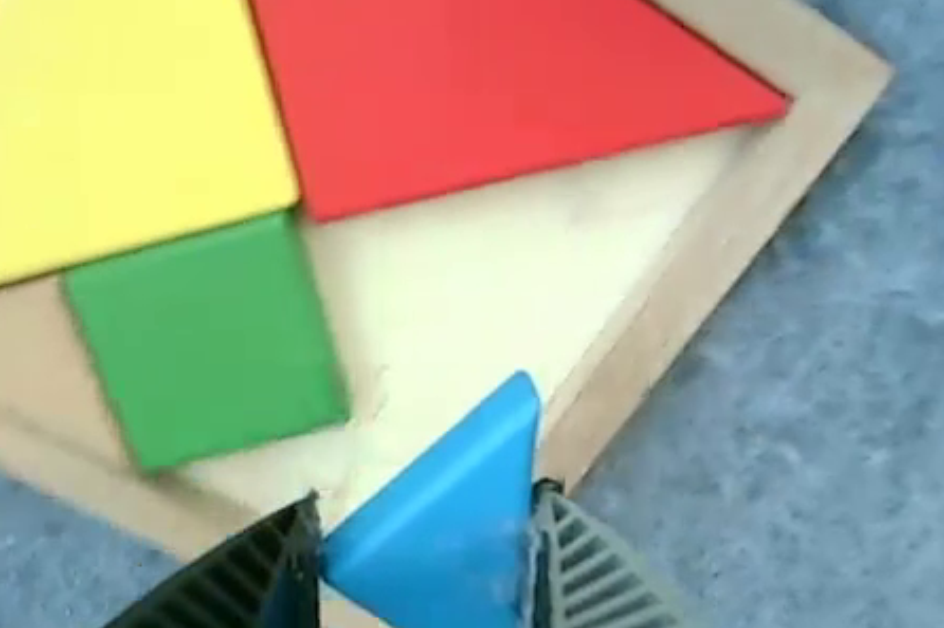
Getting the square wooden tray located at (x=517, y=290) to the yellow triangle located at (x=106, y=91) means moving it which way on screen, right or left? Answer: left
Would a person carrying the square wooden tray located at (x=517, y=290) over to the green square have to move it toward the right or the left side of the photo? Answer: left
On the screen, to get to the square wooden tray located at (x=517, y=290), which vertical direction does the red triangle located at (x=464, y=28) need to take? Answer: down
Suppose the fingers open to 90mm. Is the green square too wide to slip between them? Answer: no
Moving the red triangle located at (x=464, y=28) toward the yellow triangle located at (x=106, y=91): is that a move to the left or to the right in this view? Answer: left
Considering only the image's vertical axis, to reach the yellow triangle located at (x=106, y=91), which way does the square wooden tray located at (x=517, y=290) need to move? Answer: up
